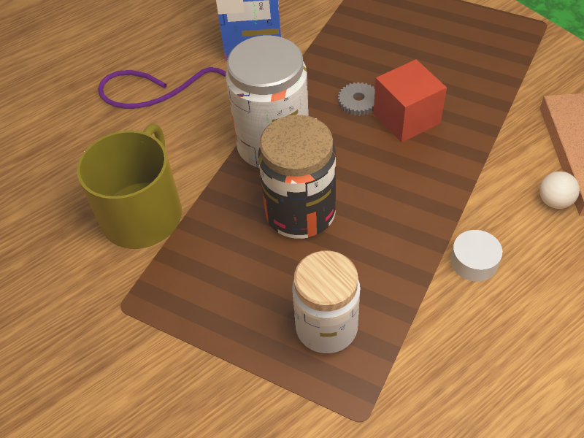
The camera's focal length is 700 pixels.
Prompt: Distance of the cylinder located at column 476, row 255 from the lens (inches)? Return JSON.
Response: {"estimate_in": 27.6}

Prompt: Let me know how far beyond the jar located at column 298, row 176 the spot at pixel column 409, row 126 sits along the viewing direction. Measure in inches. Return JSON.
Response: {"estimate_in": 5.7}

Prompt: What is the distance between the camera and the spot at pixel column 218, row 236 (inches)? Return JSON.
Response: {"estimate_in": 29.7}

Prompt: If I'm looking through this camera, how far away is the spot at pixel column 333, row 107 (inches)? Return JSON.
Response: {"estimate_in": 34.0}

